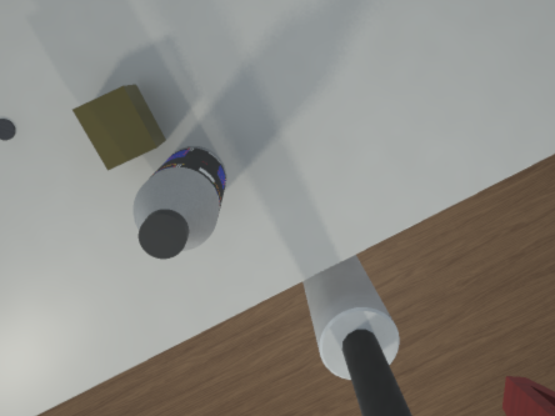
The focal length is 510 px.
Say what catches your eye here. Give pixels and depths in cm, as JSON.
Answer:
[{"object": "block", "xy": [120, 125], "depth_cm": 44.8}, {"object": "coin", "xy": [4, 129], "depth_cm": 49.3}, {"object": "bottle", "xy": [180, 203], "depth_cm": 35.3}]

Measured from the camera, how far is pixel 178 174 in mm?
375

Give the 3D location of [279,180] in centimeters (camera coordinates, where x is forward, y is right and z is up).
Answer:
(51.9, 0.2, 2.8)

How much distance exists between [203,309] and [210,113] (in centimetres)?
20.8

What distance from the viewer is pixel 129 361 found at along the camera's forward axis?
56.3 cm

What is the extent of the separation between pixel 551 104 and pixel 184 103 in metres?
0.38

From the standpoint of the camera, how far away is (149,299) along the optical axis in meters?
0.55

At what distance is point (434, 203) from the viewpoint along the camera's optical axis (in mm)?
533

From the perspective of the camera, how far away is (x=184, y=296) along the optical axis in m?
0.55

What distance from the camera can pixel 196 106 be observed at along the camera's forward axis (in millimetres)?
497

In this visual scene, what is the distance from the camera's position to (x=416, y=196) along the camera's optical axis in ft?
1.74

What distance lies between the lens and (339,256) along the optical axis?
54.4cm

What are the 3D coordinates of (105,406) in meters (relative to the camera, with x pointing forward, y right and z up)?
(1.343, -0.443, -0.515)

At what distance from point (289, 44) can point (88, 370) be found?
1.324 feet
